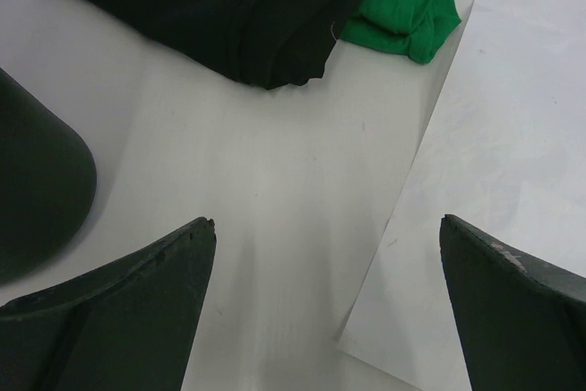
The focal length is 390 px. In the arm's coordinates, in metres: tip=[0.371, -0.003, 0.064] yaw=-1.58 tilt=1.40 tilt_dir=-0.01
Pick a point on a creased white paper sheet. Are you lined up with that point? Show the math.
Creased white paper sheet: at (561, 157)
Going straight down, the gripper lands at: (326, 265)
Offset right in the image: about 0.139 m
Offset up in the image: about 0.062 m
Image right, in the arm's axes = (cos(yaw), sin(yaw)) = (cos(-1.58), sin(-1.58)) = (-0.009, -1.000)
Image up, in the arm's axes = (-sin(yaw), cos(yaw)) = (1.000, -0.009)
Move = offset right * image right + offset up * image up = 0.139 * (-0.009, -1.000) + 0.062 * (1.000, -0.009) = (0.061, -0.140) m
New position = tip + move = (0.371, -0.003) + (0.061, -0.140) = (0.432, -0.143) m
Length of the move = sqrt(0.061^2 + (-0.140)^2) = 0.153 m
Lined up (within 0.02 m)? 0.153 >= 0.02, so no
